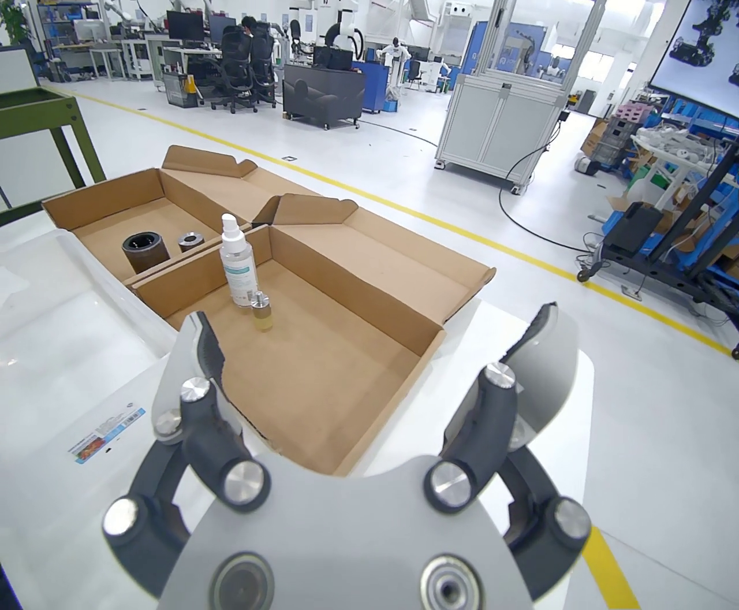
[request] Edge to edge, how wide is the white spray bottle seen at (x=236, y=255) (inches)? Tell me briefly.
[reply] I'd say 1.5 inches.
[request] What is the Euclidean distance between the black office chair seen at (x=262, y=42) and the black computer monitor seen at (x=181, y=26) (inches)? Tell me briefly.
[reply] Around 42.2 inches.
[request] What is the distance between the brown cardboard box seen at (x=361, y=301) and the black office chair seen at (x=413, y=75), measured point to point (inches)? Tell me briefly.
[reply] Straight line: 314.6 inches.
